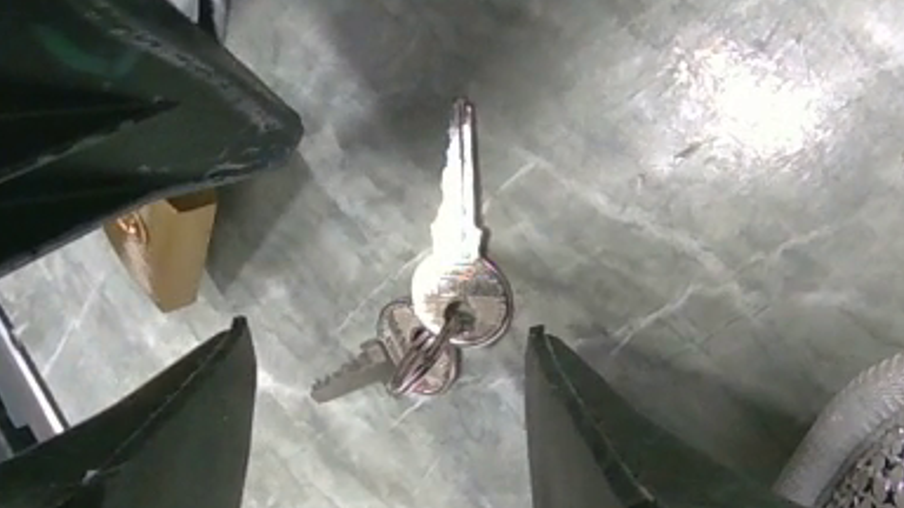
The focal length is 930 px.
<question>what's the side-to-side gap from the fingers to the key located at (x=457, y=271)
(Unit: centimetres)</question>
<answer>1.2 centimetres right.</answer>
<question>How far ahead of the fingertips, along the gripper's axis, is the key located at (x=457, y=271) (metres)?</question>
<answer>0.023 metres.</answer>
